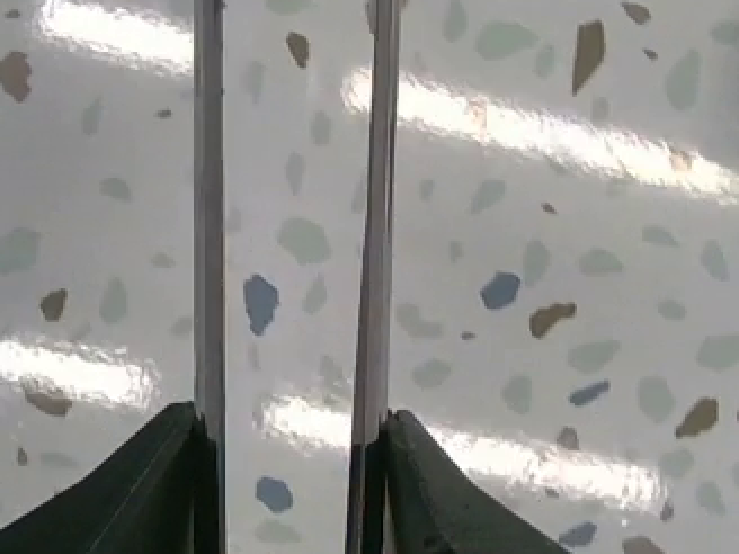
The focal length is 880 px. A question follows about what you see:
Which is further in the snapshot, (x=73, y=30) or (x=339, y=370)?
(x=339, y=370)

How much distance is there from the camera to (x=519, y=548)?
8.6 cm

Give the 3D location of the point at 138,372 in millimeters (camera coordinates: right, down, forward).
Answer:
(-85, 35, 319)

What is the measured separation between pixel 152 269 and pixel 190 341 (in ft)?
0.10

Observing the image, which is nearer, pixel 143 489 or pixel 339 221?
pixel 143 489

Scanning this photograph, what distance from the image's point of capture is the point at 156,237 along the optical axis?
1.024 feet

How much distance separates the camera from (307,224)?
318 millimetres

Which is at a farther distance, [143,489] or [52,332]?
[52,332]

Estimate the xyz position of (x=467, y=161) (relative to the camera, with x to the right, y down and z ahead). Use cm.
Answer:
(3.5, -4.2, 32.1)

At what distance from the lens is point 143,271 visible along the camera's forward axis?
31.3 cm

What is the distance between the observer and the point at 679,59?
12.78 inches

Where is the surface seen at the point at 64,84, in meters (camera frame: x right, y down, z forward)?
(-0.106, -0.067, 0.301)

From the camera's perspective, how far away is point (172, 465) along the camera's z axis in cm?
11.1

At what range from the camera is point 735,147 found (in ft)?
1.09

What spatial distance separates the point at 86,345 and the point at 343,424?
99 millimetres

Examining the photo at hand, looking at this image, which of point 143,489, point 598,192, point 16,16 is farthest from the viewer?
point 598,192

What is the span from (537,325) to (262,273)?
105 millimetres

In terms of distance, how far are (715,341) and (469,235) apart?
0.348 ft

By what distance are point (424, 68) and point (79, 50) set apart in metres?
0.12

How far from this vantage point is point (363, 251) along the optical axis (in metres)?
0.32

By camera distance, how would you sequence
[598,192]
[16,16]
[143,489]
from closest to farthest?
[143,489] < [16,16] < [598,192]

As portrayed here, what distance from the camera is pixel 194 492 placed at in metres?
0.12

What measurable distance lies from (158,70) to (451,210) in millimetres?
116
